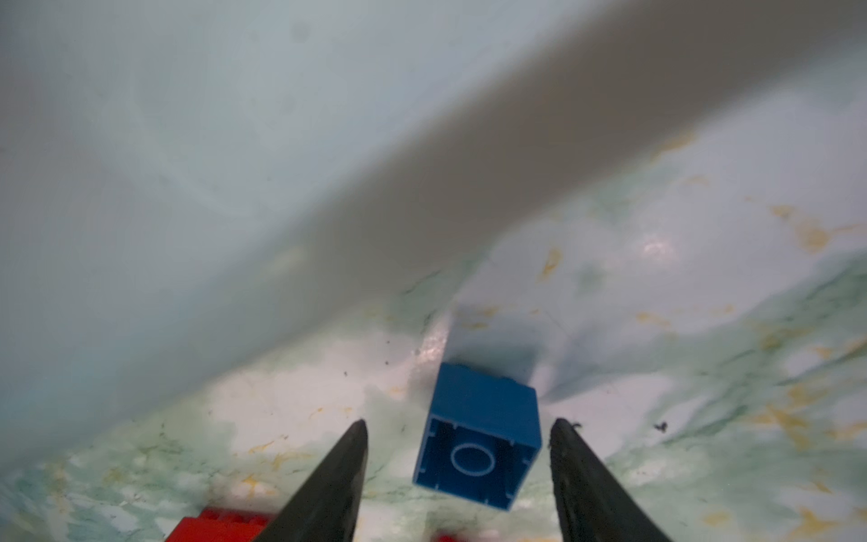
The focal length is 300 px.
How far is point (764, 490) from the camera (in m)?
0.111
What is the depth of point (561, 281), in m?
0.088
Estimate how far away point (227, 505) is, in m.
0.165
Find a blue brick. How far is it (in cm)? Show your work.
Location: (479, 436)
Edges: (426, 421), (537, 453)
Size in the image = √((537 - 426)² + (453 - 421)²) = 116 px
Actual size ≈ 3.2 cm
Distance = focal length × actual size / size in the image = 300 × 3.2 / 116 = 8.3 cm
